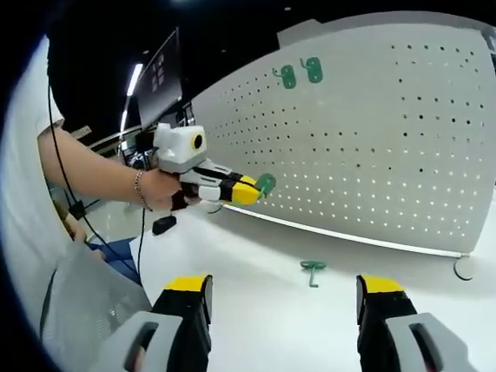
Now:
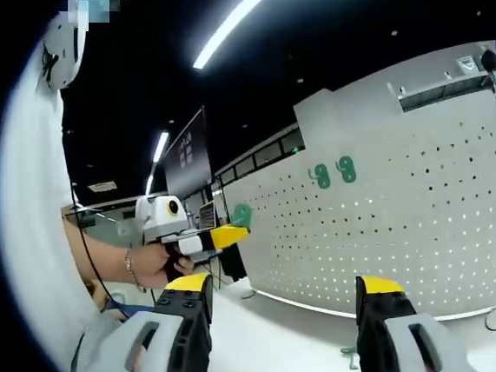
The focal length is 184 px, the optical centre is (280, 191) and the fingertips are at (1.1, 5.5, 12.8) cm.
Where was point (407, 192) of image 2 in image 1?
[377, 98]
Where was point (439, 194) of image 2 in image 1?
[411, 106]
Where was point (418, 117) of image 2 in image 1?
[396, 31]
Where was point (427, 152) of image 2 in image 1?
[403, 64]
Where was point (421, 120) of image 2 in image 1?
[400, 33]
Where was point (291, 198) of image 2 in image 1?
[256, 99]
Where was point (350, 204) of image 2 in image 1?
[315, 105]
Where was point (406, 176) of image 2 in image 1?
[377, 82]
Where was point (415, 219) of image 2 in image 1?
[384, 128]
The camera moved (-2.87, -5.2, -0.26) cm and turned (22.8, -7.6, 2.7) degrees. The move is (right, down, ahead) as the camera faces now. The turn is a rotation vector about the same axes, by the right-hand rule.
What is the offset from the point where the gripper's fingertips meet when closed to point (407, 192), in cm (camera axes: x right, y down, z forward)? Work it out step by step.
In image 1: (377, 98)
Lens distortion: too large to triangulate
Depth by eye ≈ 22.8 cm
Right of the camera ≈ 19.0 cm
Down from the camera ≈ 0.2 cm
Offset = (right, down, depth) − fingertips = (19.0, 0.2, 22.8) − (1.1, 5.5, 12.8) = (17.9, -5.3, 10.0) cm
Would closing now pinch that exact spot? no
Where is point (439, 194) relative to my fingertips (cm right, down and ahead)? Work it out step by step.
In image 1: (411, 106)
Lens distortion: too large to triangulate
Depth by eye ≈ 19.2 cm
Right of the camera ≈ 22.8 cm
Down from the camera ≈ 0.5 cm
Offset = (right, down, depth) − fingertips = (22.8, 0.5, 19.2) − (1.1, 5.5, 12.8) = (21.7, -5.0, 6.4) cm
Would closing now pinch that exact spot? no
